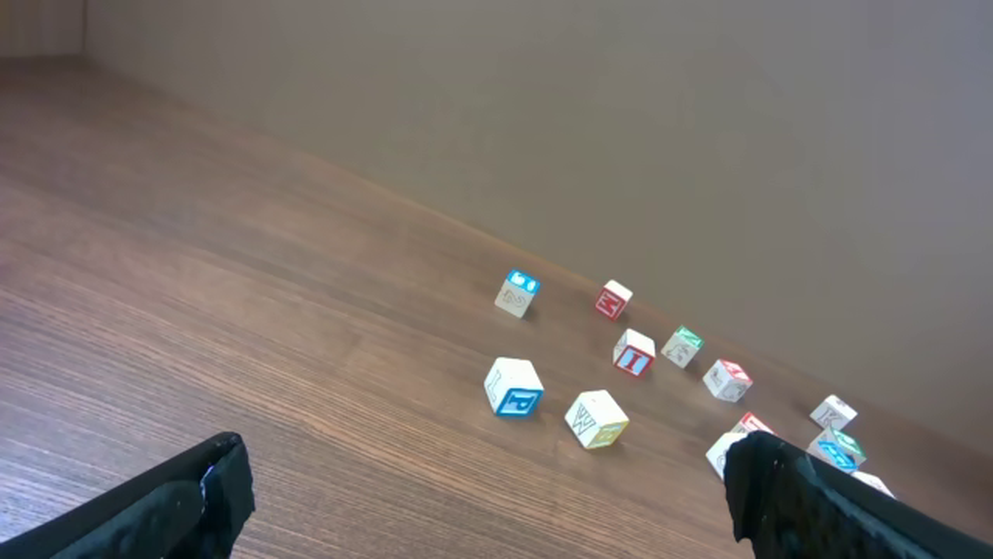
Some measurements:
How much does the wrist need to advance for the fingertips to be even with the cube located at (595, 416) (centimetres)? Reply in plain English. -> 21.6 cm in the pointing direction.
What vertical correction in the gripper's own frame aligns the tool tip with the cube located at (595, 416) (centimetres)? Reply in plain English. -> Go 17.8 cm down.
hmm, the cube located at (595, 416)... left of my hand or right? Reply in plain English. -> Right, as far as I can tell.
